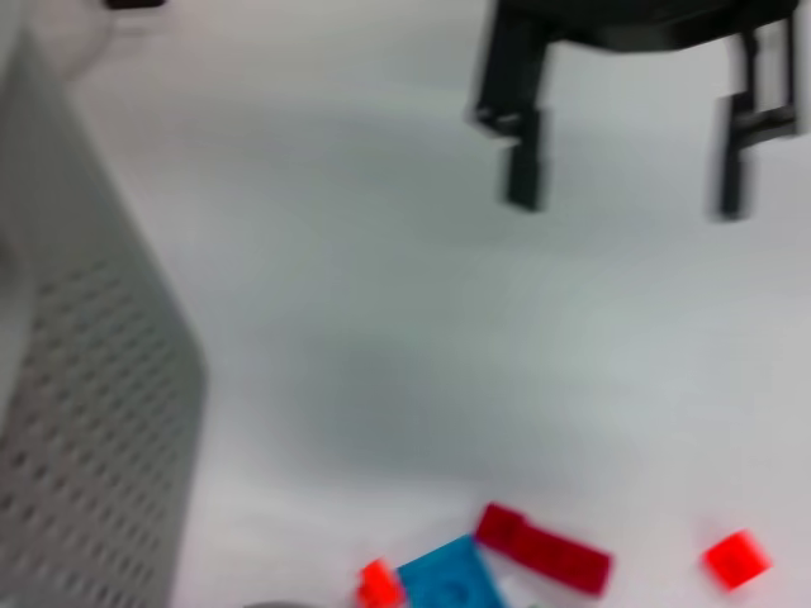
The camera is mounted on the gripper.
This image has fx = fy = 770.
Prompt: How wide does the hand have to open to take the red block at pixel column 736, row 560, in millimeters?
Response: It measures about 18 millimeters.

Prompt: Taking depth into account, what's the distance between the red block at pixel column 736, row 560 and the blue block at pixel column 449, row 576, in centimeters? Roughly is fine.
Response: The distance is about 10 centimeters.

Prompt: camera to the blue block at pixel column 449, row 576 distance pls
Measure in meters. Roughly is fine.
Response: Roughly 0.28 meters from the viewpoint.

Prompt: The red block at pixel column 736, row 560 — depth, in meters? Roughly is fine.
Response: It's about 0.28 meters away.

